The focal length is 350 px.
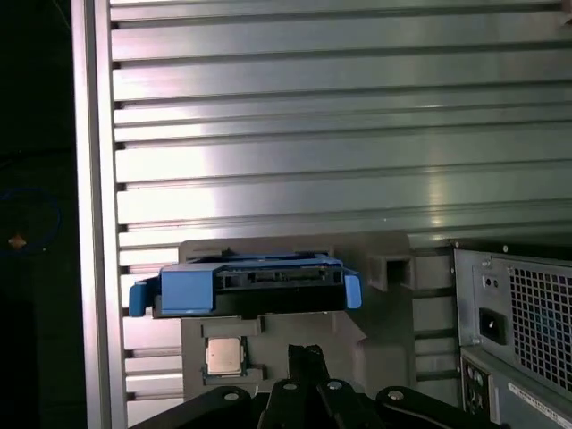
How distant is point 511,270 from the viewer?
0.272 metres

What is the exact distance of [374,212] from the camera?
341 millimetres

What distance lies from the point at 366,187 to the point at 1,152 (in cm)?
126.5

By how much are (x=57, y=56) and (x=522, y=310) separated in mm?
1393

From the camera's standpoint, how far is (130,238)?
335 millimetres

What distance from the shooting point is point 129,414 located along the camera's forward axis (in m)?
0.329

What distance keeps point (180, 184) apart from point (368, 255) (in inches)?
7.51

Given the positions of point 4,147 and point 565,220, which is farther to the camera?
point 4,147

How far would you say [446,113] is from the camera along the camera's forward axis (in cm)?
34.5

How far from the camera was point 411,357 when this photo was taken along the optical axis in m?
0.332

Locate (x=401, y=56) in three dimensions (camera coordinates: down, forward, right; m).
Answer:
(-0.159, 0.345, 0.114)

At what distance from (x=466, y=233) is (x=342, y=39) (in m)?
0.225

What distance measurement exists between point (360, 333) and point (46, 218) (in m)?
1.156

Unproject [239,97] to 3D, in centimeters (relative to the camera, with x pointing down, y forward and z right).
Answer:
(-11.6, 34.1, -4.5)

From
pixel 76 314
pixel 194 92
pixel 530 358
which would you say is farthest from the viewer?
pixel 76 314

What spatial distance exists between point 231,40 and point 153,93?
0.092 meters

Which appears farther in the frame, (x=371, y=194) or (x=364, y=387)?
(x=371, y=194)

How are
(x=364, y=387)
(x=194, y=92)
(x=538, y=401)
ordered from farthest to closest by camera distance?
(x=194, y=92) → (x=538, y=401) → (x=364, y=387)

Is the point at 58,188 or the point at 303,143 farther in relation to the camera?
the point at 58,188

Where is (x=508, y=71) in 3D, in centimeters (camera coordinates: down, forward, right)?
(-14.5, 34.7, 22.0)

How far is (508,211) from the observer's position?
344 millimetres

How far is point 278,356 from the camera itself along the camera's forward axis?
0.326 m

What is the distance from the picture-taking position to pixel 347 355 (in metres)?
0.329
